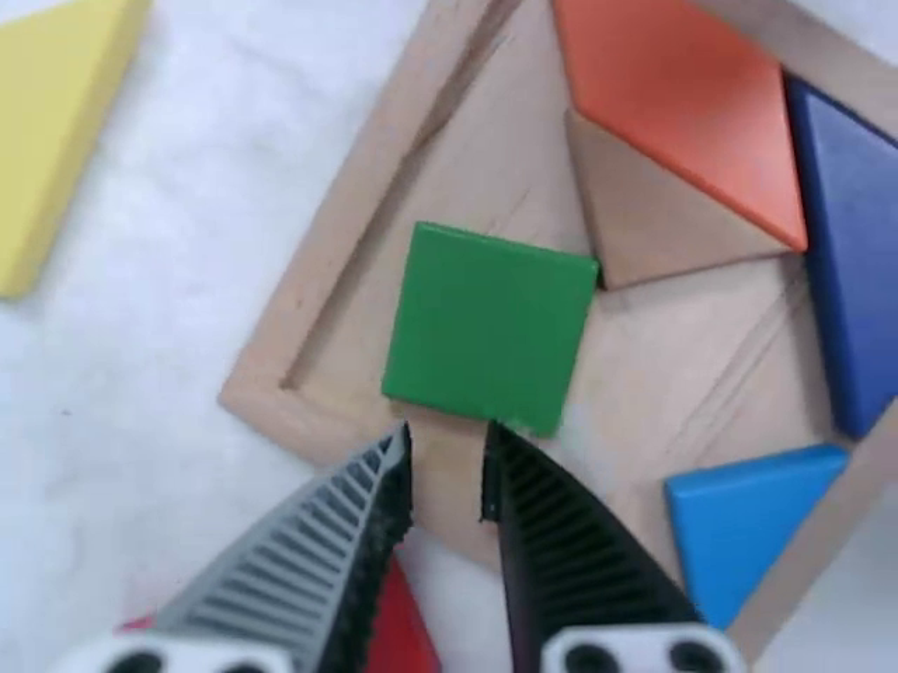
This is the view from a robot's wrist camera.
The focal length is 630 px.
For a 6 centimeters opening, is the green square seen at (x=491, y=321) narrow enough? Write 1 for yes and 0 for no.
1
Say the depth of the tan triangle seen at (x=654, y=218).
11.8 centimeters
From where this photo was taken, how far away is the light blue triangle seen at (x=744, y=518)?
12.4 centimeters
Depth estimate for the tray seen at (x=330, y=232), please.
12.5 centimeters
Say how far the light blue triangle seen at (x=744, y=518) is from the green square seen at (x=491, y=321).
6.3 centimeters
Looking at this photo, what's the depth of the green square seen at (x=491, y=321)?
12.4 centimeters
